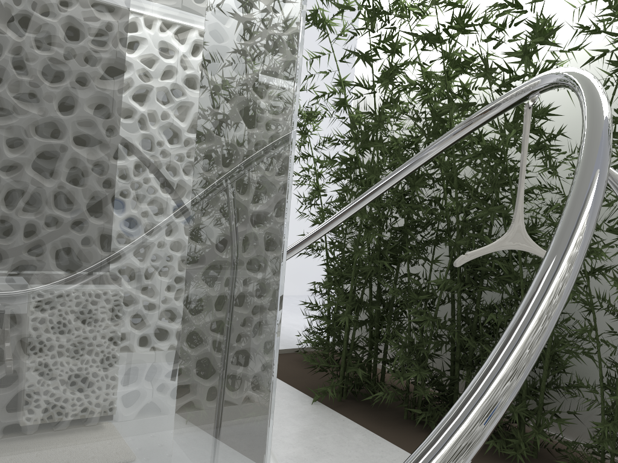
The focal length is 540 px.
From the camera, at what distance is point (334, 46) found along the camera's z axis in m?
10.2

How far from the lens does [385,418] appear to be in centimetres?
412

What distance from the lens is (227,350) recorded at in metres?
1.58

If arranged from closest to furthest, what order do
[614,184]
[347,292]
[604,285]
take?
[614,184], [604,285], [347,292]

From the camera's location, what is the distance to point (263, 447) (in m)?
1.67

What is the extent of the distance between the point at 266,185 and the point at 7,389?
851 mm

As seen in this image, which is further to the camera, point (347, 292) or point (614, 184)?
point (347, 292)

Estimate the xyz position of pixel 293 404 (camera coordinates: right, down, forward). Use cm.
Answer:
(-12, 134, 413)

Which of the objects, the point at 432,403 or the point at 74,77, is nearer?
the point at 74,77

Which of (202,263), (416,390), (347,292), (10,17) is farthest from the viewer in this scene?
(347,292)

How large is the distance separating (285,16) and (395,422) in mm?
3309

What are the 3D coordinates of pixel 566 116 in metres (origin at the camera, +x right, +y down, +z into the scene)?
(1.93, -0.87, 4.02)

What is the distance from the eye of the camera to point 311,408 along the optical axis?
4079 mm

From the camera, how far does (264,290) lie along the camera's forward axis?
64.4 inches

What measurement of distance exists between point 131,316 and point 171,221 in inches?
10.7

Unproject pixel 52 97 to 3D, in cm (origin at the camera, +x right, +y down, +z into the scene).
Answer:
(-61, -32, 128)

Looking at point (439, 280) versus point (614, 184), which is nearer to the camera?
point (614, 184)

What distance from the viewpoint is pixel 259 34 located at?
5.16 ft

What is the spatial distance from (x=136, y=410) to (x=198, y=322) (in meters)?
0.28

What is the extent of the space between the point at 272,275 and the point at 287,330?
5299 millimetres

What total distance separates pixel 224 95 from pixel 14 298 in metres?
0.76

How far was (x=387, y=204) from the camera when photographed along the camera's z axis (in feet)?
14.1

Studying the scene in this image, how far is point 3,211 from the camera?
1233 mm
